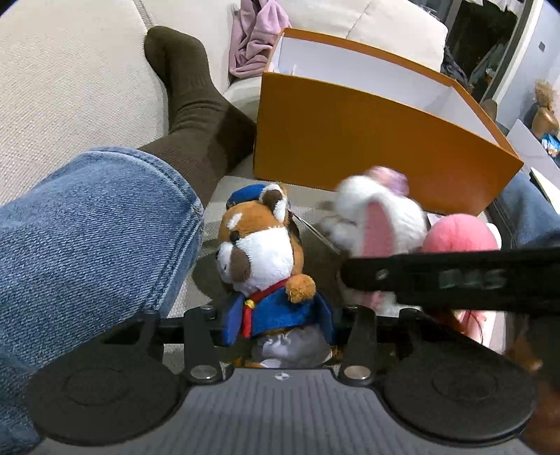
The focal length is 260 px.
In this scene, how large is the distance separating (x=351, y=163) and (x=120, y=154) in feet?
0.608

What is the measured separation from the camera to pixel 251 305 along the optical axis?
0.125 metres

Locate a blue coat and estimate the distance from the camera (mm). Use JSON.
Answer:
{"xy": [285, 311], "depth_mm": 120}

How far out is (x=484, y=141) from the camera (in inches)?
6.89

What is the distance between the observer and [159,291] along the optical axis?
113 millimetres

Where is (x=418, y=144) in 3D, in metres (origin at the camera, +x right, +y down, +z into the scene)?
(0.117, -0.078, 0.193)

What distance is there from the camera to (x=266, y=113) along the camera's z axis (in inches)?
7.59

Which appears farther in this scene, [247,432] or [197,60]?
[197,60]

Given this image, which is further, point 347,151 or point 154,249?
point 347,151

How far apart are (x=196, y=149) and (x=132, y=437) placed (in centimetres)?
21.1

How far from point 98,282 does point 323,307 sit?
0.311 feet

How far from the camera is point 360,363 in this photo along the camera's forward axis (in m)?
0.064

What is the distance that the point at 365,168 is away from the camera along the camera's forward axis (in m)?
0.226

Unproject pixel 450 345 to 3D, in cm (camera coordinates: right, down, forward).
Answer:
(5.3, 3.4, 6.4)

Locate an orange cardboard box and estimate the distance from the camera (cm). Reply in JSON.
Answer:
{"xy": [367, 140], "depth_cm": 20.1}

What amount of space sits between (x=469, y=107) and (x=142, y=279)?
440 millimetres

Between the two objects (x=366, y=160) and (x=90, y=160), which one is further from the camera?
(x=366, y=160)

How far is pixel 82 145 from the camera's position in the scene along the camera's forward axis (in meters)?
0.155

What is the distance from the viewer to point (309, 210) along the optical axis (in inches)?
9.39
